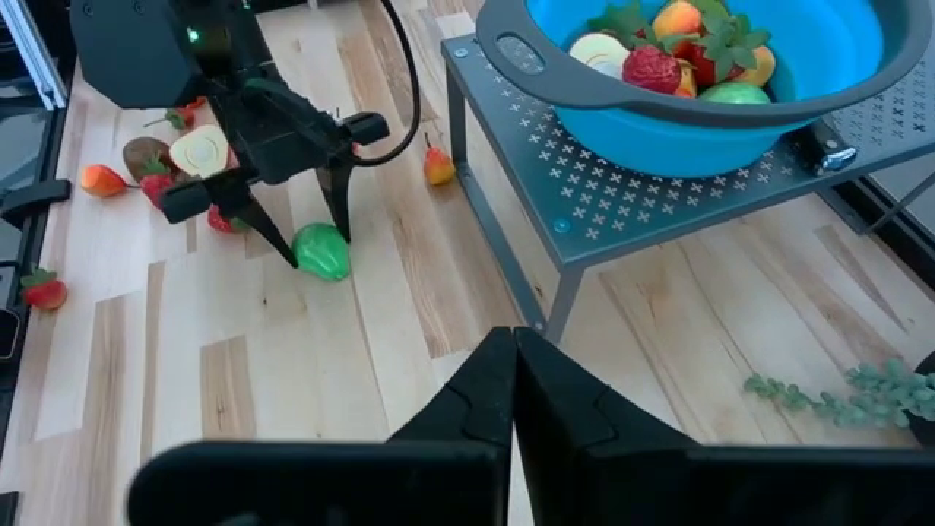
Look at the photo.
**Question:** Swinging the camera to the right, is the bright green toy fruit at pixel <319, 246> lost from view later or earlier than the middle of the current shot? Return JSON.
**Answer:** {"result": "earlier"}

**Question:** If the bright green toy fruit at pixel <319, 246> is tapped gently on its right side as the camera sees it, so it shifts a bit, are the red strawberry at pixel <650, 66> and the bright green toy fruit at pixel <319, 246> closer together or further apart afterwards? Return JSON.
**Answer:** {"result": "further apart"}

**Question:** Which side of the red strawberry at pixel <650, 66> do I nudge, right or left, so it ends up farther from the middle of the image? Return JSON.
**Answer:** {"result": "left"}

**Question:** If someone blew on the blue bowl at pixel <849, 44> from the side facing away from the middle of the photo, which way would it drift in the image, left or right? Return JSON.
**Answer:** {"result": "left"}

